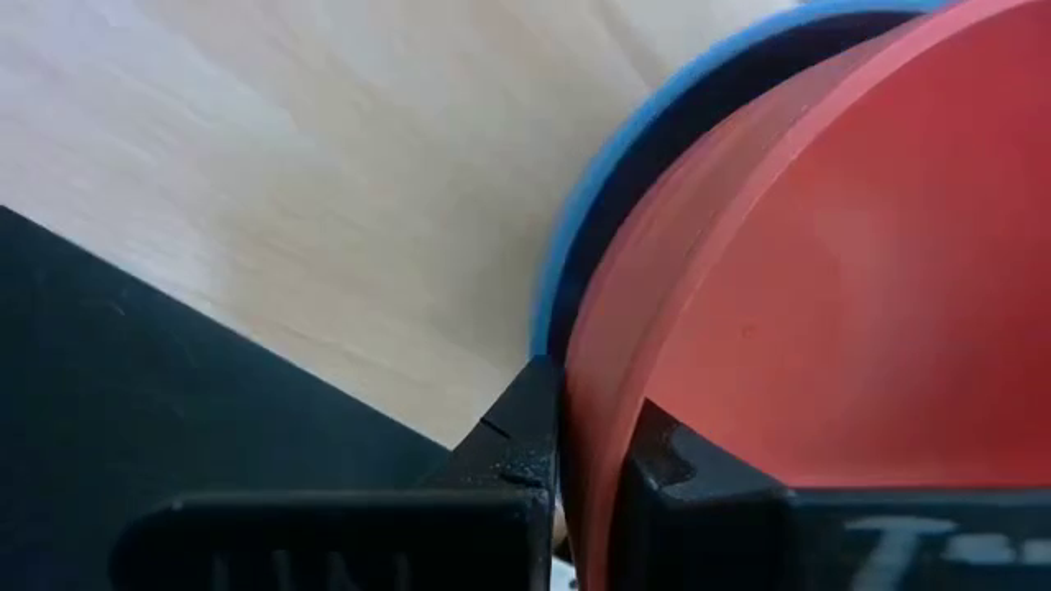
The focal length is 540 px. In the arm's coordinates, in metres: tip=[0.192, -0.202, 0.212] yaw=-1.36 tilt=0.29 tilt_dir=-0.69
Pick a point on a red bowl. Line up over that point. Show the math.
Red bowl: pixel (821, 312)
Going straight down, the gripper lands at: (504, 311)
Error right in the picture ≈ 0.068 m
Error up in the picture ≈ 0.010 m
Picture right, in the arm's axes = (cos(yaw), sin(yaw)) = (cos(-1.36), sin(-1.36)) = (0.209, -0.978)
Picture up, in the arm's axes = (-sin(yaw), cos(yaw)) = (0.978, 0.209)
Move = error right × picture right + error up × picture up = 0.068 × (0.209, -0.978) + 0.010 × (0.978, 0.209) = (0.024, -0.064) m
Target = tip + move = (0.192, -0.202) + (0.024, -0.064) = (0.216, -0.266) m
Length of the move = √(0.024² + (-0.064)²) = 0.068 m
Lined up already (within 0.02 m)? 0.068 ≥ 0.02, so no
